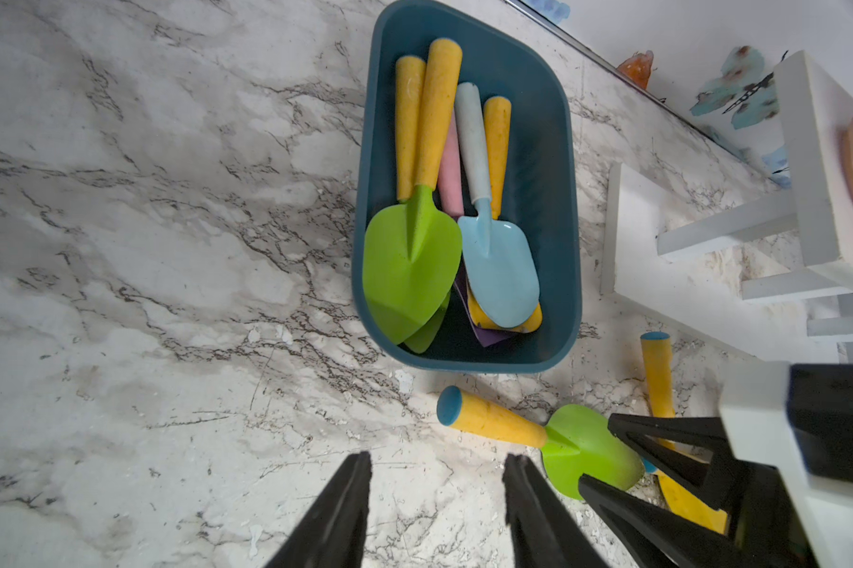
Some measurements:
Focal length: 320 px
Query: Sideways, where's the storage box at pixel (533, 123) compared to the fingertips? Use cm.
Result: I'd say 9.0 cm right.
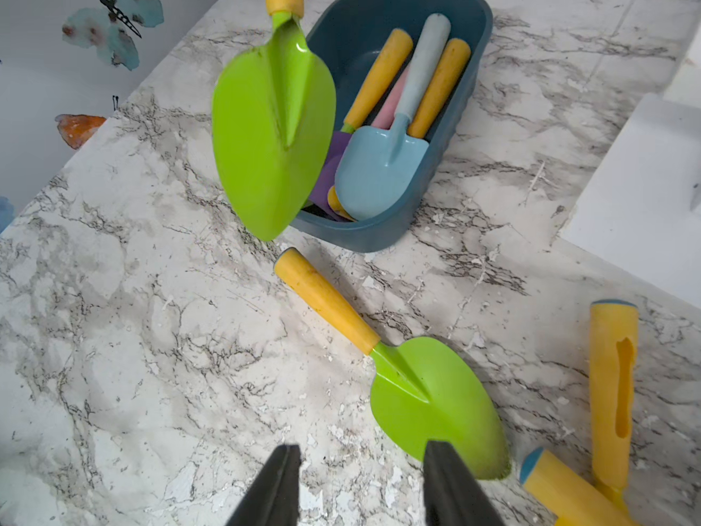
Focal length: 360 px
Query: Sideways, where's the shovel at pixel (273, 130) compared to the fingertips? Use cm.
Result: I'd say 4.2 cm left.
